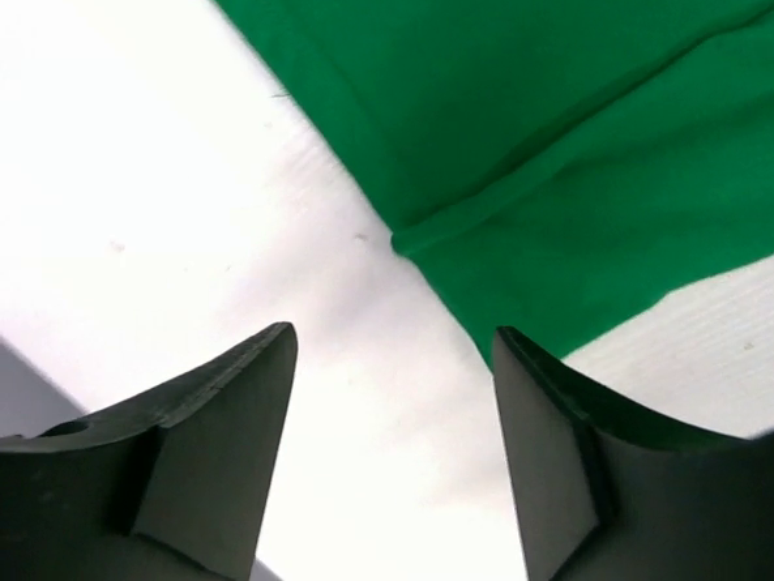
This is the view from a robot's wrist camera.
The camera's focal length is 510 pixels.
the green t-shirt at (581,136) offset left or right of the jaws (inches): right 2.4
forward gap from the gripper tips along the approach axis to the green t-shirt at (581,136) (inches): 2.3
